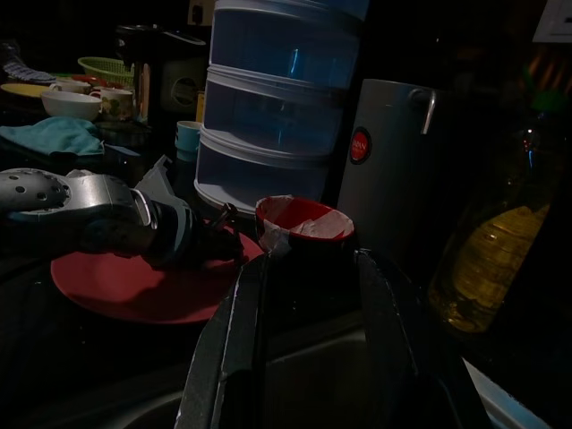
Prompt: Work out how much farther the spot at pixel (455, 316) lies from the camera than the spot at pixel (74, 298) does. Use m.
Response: 0.13

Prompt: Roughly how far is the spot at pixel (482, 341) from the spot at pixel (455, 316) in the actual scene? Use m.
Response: 0.04

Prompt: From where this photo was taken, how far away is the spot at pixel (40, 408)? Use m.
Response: 0.25

